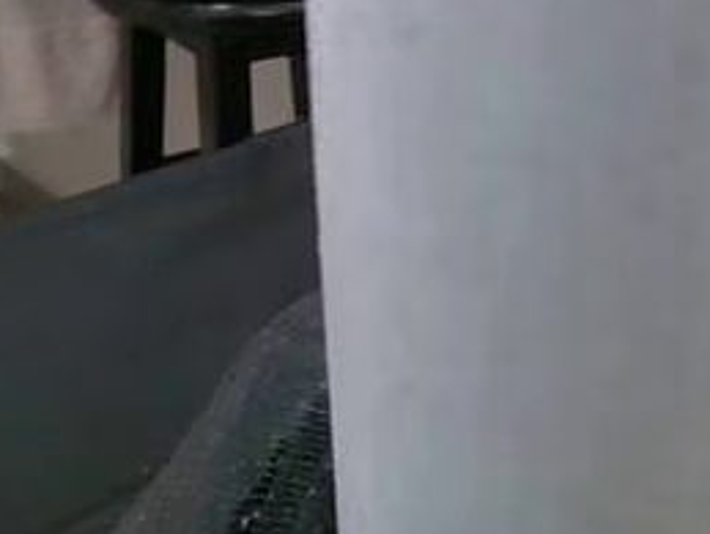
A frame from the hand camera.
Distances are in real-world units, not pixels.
(1) Distance from point <31, 423> to point <127, 283>?
Solution: 6.7 cm.
(2) In terms of depth, which comes first from the camera: point <47, 302> or point <179, 480>?
Solution: Point <179, 480>.
(3) Which has more distance from the camera: point <127, 283> or point <335, 513>?
Solution: Point <127, 283>.
(4) Give me the depth of point <69, 316>.
Solution: 35.7 cm.
